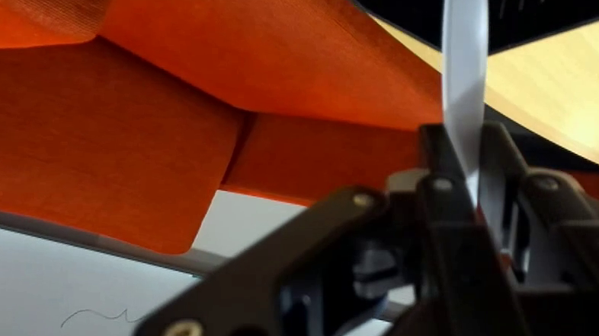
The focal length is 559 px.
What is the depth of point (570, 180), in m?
0.132
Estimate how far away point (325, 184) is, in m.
1.151
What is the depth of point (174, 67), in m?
1.092
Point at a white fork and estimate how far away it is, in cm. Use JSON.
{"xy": [464, 22], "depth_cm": 14.9}
